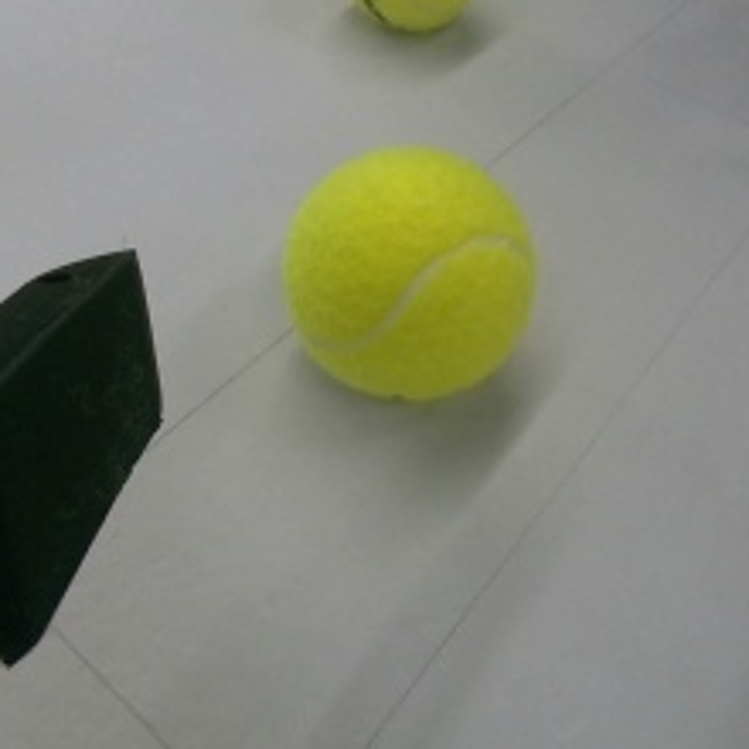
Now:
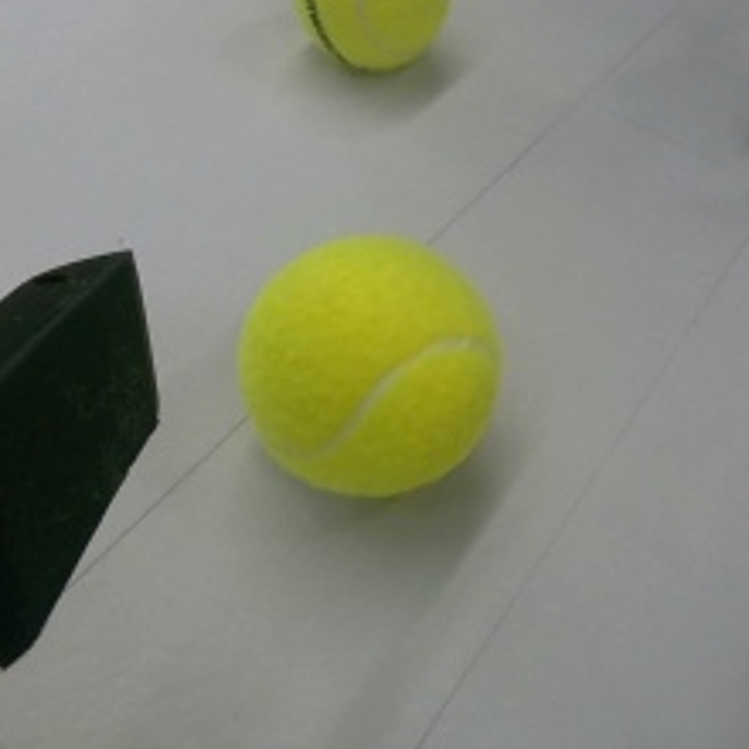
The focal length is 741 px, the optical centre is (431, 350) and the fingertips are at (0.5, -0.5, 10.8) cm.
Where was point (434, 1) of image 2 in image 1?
out of view
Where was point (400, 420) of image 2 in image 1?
[440, 309]
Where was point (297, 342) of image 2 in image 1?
[343, 233]
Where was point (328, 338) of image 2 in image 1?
[373, 228]
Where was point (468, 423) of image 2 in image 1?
[505, 322]
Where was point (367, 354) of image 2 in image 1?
[410, 243]
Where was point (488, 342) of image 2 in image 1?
[525, 247]
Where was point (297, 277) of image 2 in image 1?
[344, 177]
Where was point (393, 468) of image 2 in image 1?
[431, 361]
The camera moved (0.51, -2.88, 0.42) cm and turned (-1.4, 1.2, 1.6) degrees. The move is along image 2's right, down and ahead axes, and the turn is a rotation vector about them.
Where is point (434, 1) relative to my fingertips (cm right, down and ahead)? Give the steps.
Match in image 1: out of view, so can't triangulate
Estimated depth ≈ 29.6 cm
Right of the camera = (x − centre x) × depth / focal length = (434 − 431) × 29.6 / 741 = 0.1 cm
Down from the camera = (y − centre y) × depth / focal length = (1 − 350) × 29.6 / 741 = -13.9 cm
Offset = (right, down, depth) − fingertips = (0.1, -13.9, 29.6) − (0.5, -0.5, 10.8) = (-0.4, -13.4, 18.8) cm
Would closing now pinch that exact spot? no
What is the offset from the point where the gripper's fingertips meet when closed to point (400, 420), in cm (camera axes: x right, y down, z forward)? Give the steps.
Match in image 1: (440, 309)
Lens distortion: small
Corrected for the turn = (440, 309) rotated by (1.4, -1.2, -1.6) degrees = (423, 291)
Shift in y = 291 − 420 = -129 px
Pixels from centre = 291 − 350 = -59 px
Depth = (focal length × move down − pixels from centre × move ahead) / shift = (741 × (-2.88) − (-59) × 0.42) / (-129) = (-2134.08 − (-24.78)) / (-129) = -2109.3 / (-129) = 16.4 cm
Right of the camera = (x − centre x) × depth / focal length = (400 − 431) × 16.4 / 741 = -0.7 cm
Down from the camera = (y − centre y) × depth / focal length = (420 − 350) × 16.4 / 741 = 1.5 cm
Offset = (right, down, depth) − fingertips = (-0.7, 1.5, 16.4) − (0.5, -0.5, 10.8) = (-1.2, 2.0, 5.6) cm
Would closing now pinch that exact spot? no
